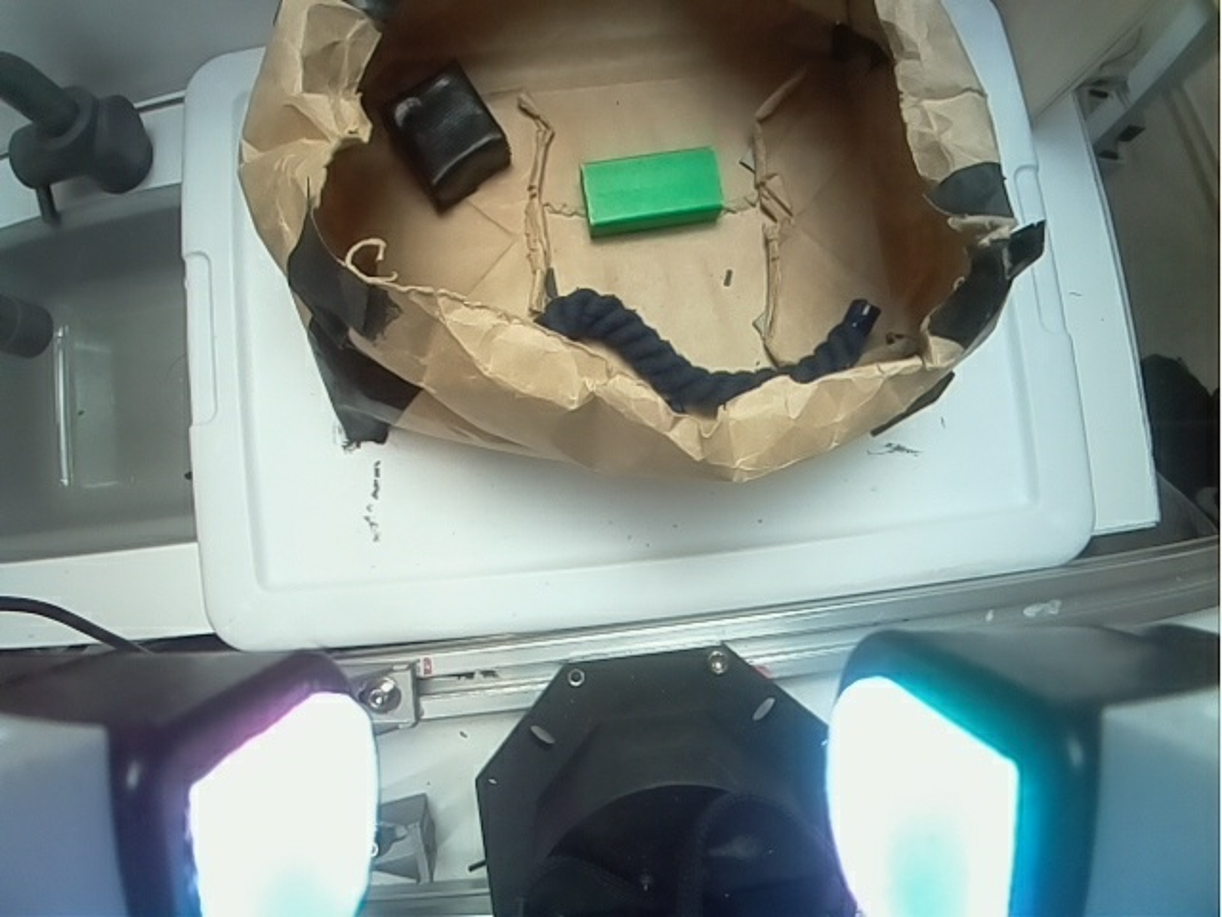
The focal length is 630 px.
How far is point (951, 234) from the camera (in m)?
0.191
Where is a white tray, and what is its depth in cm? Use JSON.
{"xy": [631, 553], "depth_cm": 28.5}
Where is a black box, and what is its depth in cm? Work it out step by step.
Pixel: (447, 132)
Edge pixels: (415, 88), (479, 185)
Size in the image = √((479 - 415)² + (185 - 88)²) = 116 px
Actual size ≈ 5.0 cm
Depth = focal length · actual size / size in the image = 630 · 5.0 / 116 = 27.2 cm
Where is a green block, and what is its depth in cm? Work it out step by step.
Pixel: (653, 191)
Edge pixels: (586, 201), (720, 181)
Size in the image = √((720 - 586)² + (201 - 181)²) = 135 px
Actual size ≈ 6.1 cm
Depth = focal length · actual size / size in the image = 630 · 6.1 / 135 = 28.5 cm
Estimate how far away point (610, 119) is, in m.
0.295
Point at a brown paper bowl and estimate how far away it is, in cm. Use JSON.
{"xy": [631, 430], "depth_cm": 17.8}
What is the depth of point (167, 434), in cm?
30.6
